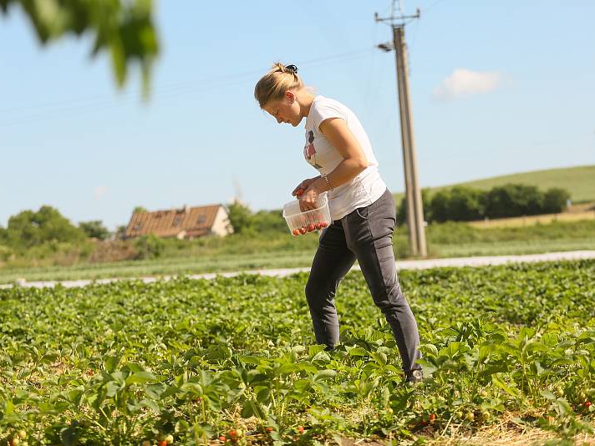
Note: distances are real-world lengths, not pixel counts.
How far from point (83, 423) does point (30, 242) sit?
51.7 meters

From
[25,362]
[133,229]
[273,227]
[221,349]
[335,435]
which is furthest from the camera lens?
[133,229]

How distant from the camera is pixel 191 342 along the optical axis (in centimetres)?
655

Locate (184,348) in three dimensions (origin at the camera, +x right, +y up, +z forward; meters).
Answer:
(-0.87, -0.97, 5.95)

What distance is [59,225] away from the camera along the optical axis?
5988 cm

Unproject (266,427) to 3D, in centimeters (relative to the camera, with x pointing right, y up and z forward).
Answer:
(-14, -93, 350)

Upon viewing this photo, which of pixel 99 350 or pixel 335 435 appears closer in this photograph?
pixel 335 435

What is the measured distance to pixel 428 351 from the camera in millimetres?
3899

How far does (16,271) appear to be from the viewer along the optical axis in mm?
31259

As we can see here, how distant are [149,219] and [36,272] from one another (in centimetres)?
4265

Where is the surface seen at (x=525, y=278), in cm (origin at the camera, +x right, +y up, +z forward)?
(341, -83, 1158)

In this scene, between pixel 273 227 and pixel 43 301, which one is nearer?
pixel 43 301

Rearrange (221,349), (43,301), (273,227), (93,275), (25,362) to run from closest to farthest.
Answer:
(221,349) < (25,362) < (43,301) < (93,275) < (273,227)

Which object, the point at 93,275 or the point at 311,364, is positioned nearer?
the point at 311,364

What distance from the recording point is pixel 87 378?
5.22 m

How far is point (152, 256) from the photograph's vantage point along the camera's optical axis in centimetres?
3886

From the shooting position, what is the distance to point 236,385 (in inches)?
133

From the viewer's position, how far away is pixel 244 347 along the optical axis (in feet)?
20.6

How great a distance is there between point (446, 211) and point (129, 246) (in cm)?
2980

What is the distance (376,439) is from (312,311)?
1.43 metres

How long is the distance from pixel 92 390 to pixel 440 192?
197 ft

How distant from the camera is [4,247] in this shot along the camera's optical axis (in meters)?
40.4

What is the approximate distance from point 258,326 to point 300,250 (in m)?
30.3
